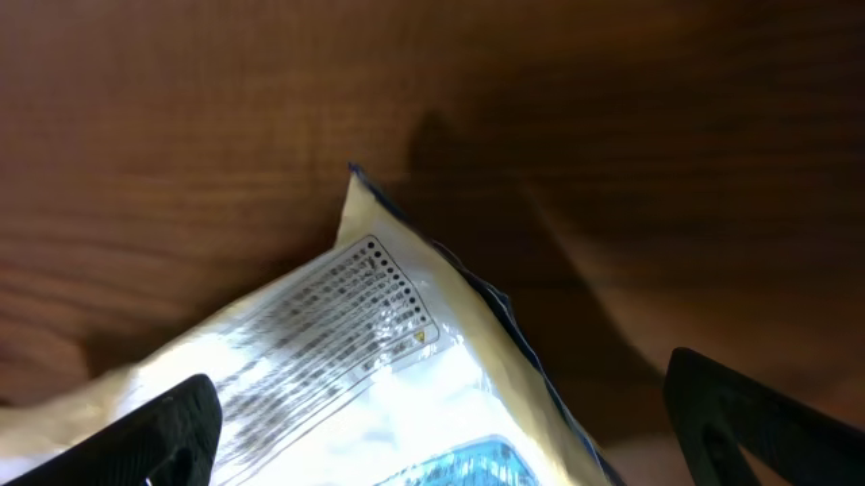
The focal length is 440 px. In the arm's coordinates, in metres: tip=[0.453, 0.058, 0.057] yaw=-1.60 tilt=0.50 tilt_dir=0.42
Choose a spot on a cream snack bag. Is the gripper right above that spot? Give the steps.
Cream snack bag: pixel (371, 365)
Going straight down, the gripper lands at: (458, 357)
Error right in the image ~ -0.028 m
Error up in the image ~ -0.004 m
Image right, in the arm's axes = (cos(yaw), sin(yaw)) = (cos(-1.60), sin(-1.60)) = (-0.029, -1.000)
Image up, in the arm's axes = (-sin(yaw), cos(yaw)) = (1.000, -0.029)
Move = error right * image right + error up * image up = -0.028 * (-0.029, -1.000) + (-0.004) * (1.000, -0.029) = (-0.003, 0.028) m
Goal = tip + move = (0.453, 0.058) + (-0.003, 0.028) = (0.450, 0.086) m
Distance to move = sqrt((-0.003)**2 + 0.028**2) = 0.028 m
Lined up (within 0.02 m)? 0.028 >= 0.02, so no
